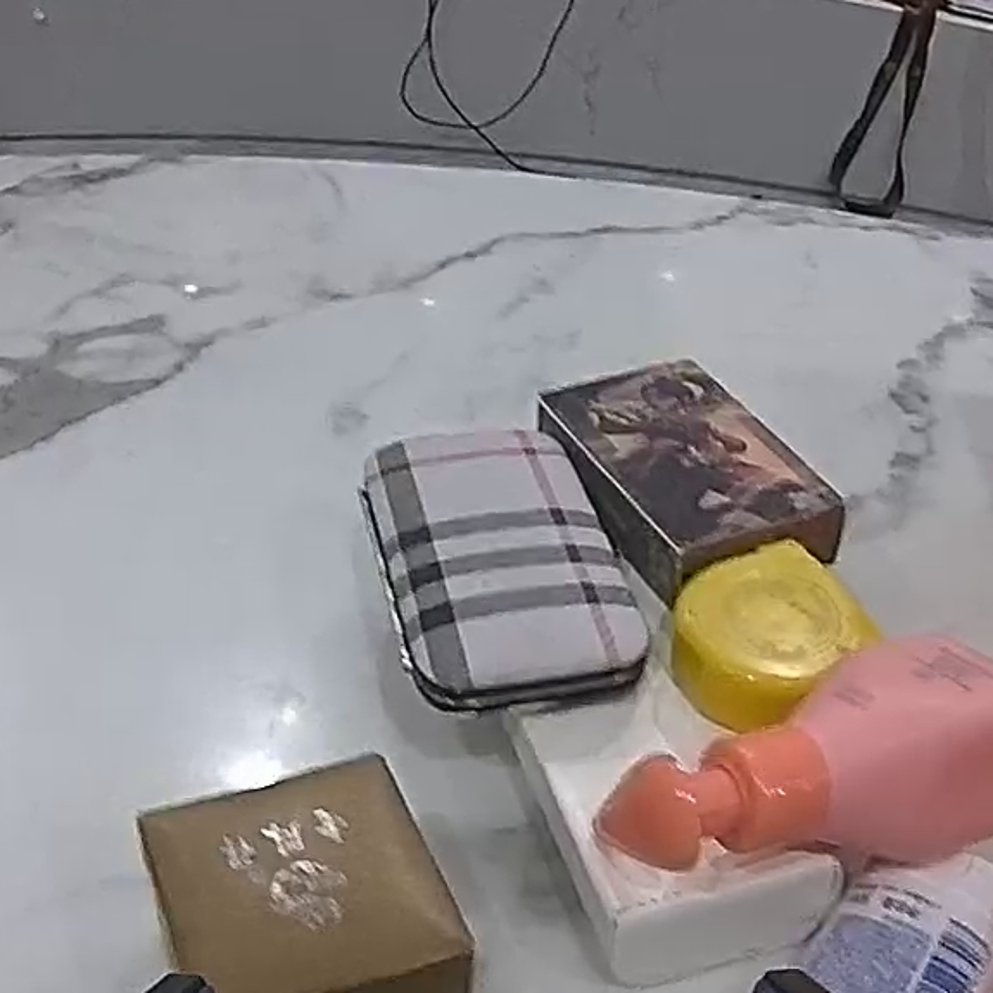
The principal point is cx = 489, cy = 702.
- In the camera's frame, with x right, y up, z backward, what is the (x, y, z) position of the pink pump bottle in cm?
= (8.3, -1.3, -27.3)
